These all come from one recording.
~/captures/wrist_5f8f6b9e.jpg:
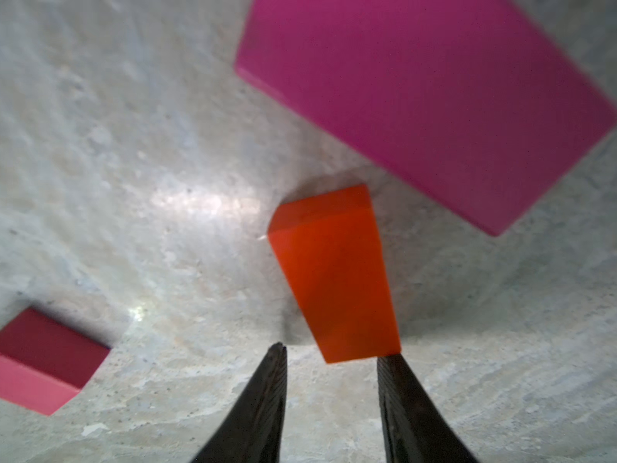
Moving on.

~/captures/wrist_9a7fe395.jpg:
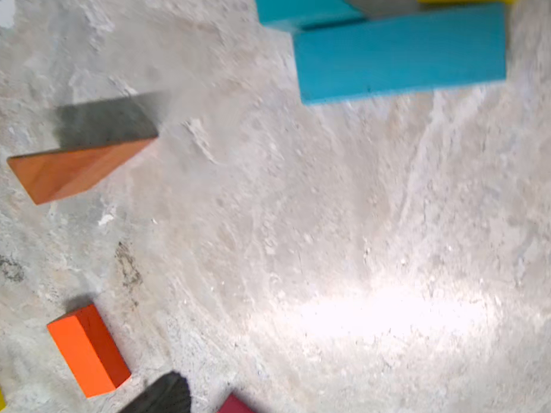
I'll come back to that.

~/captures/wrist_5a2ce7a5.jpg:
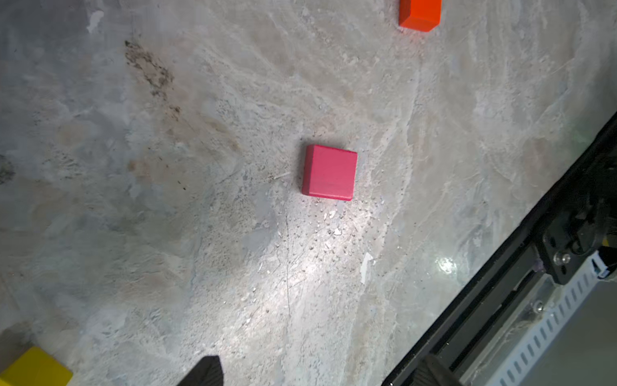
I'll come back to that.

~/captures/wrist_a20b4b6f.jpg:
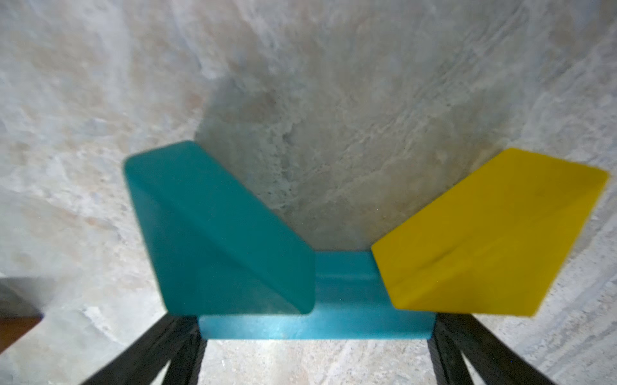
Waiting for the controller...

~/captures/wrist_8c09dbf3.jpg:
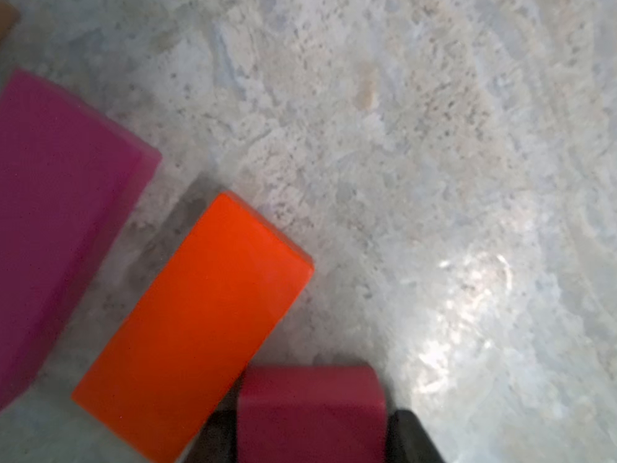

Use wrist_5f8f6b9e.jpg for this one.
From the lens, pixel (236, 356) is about 106 millimetres away.
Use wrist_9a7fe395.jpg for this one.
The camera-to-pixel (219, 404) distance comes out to 261 millimetres.
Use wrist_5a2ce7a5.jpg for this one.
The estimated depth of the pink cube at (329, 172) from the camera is 167 millimetres.
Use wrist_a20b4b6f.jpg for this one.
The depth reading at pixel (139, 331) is 96 millimetres.
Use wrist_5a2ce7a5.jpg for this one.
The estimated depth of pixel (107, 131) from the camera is 144 millimetres.
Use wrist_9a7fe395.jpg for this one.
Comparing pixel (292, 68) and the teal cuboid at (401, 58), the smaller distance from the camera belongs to the teal cuboid at (401, 58).
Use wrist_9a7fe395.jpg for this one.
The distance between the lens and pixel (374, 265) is 202 millimetres.
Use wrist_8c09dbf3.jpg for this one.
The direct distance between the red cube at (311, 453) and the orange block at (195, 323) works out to 33 millimetres.
